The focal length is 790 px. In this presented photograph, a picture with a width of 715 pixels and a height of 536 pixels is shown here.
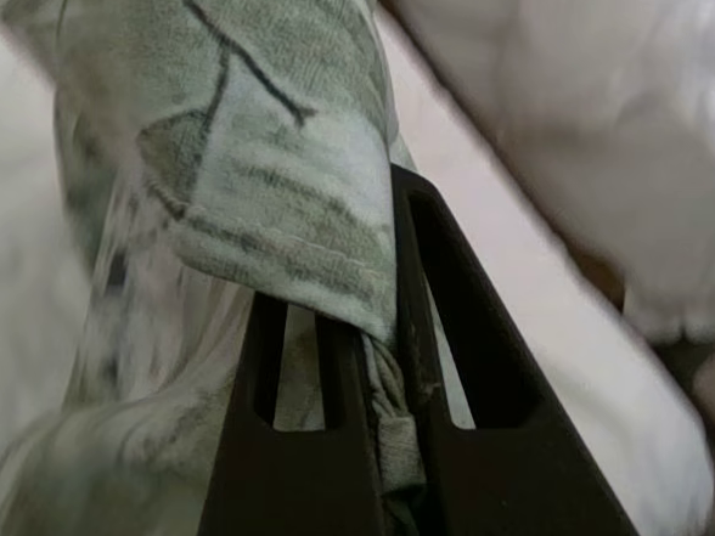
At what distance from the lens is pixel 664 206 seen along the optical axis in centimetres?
111.8

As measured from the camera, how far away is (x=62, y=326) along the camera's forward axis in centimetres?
42.5

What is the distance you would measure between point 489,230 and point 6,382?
0.391 metres

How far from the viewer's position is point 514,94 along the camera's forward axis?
1132 millimetres

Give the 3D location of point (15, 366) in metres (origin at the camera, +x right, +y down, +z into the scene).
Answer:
(-0.183, 0.053, 0.405)

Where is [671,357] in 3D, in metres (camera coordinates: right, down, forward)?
(0.547, 0.157, 1.443)

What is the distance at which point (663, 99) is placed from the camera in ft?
3.465

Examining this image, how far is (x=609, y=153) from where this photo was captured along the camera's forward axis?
1127 mm

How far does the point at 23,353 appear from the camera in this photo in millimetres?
410

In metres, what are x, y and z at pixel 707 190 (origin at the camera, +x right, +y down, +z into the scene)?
(0.456, -0.104, 1.073)

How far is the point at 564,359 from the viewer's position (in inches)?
24.36

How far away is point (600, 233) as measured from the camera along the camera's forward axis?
119.8 centimetres

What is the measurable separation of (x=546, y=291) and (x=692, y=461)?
0.594ft

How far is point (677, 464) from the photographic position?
65.1 cm

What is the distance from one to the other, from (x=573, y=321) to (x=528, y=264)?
0.057 m
